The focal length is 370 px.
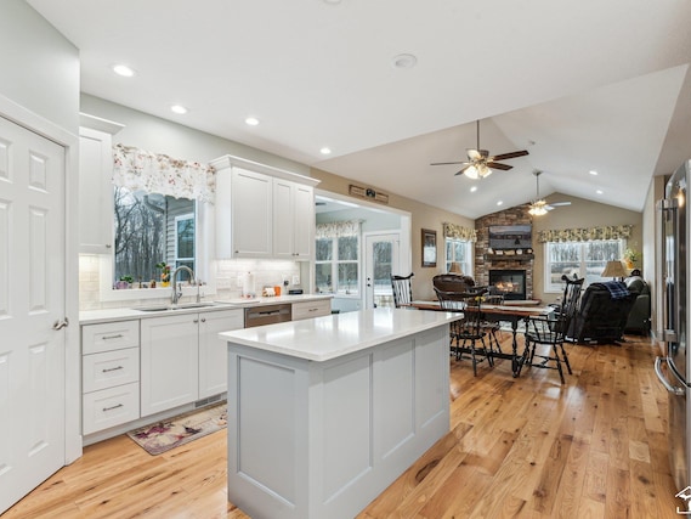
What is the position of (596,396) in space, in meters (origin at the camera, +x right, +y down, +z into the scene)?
(2.46, 1.34, 3.49)

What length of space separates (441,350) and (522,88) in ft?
7.10

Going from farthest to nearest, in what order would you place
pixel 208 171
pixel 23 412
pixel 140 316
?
pixel 208 171
pixel 140 316
pixel 23 412

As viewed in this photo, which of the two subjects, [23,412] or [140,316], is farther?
[140,316]

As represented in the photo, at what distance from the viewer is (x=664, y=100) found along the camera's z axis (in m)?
3.02

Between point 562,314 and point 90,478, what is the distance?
4402mm

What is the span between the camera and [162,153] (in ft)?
11.7

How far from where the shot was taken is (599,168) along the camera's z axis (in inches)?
233

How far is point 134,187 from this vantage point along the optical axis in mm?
3296

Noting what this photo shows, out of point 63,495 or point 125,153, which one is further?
point 125,153

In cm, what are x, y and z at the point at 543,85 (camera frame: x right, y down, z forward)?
(156, -136, 282)

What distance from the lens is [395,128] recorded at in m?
3.79

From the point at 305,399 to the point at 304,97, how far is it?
8.26 ft

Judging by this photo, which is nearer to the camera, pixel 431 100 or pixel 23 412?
pixel 23 412

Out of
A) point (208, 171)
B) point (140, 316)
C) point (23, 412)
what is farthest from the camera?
point (208, 171)

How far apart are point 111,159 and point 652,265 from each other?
7599mm

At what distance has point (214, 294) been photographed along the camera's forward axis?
3.98 m

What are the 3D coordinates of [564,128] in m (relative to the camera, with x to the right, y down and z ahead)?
(2.87, -1.72, 4.69)

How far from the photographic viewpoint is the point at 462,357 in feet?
16.4

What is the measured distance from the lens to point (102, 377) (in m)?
2.63

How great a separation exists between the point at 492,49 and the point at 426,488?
9.03 ft

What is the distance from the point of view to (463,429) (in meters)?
2.83

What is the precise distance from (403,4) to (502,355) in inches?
151
